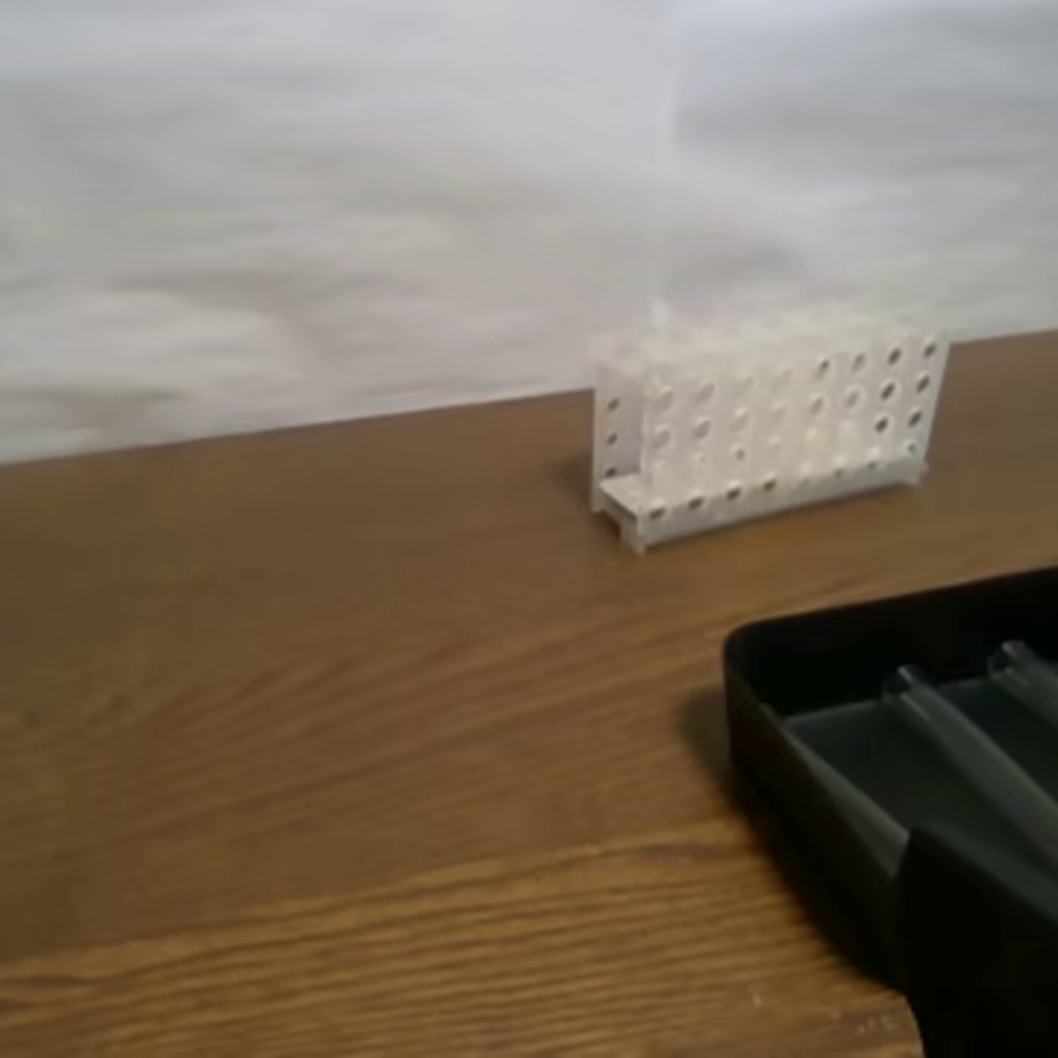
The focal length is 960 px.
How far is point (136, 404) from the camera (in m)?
0.61
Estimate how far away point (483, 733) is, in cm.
37.3
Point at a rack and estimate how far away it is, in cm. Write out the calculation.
Pixel: (771, 427)
Endpoints: (591, 457), (944, 368)
Apparent span = √((944 - 591)² + (457 - 368)²) = 364 px
Physical span ≈ 18.8 cm
Depth = focal length × physical span / apparent span = 960 × 18.8 / 364 = 49.6 cm
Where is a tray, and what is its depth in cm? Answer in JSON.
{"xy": [794, 662], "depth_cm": 35.4}
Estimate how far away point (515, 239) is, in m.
0.60
